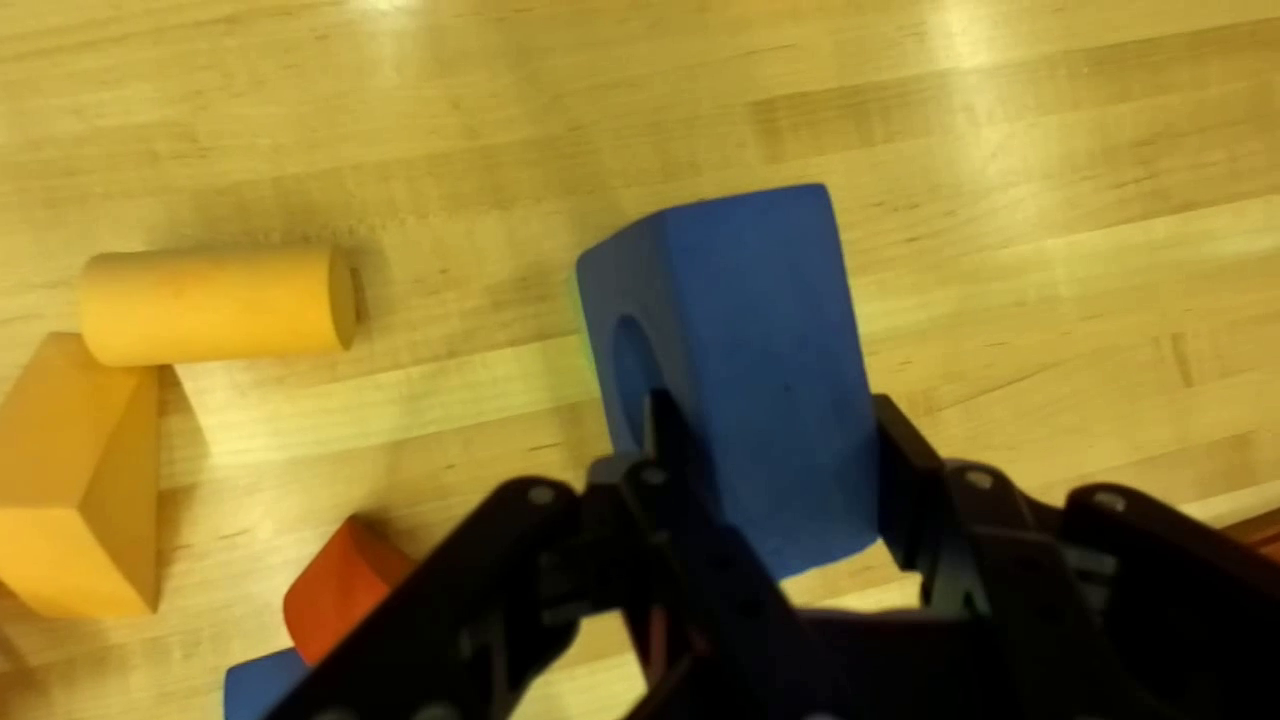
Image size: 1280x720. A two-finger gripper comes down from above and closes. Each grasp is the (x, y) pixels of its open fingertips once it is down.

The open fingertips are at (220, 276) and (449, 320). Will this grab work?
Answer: No

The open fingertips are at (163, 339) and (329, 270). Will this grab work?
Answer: No

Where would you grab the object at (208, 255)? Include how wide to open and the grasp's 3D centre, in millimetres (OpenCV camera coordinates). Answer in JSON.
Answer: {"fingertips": [[234, 220], [250, 388]], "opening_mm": 60, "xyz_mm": [-141, -20, 260]}

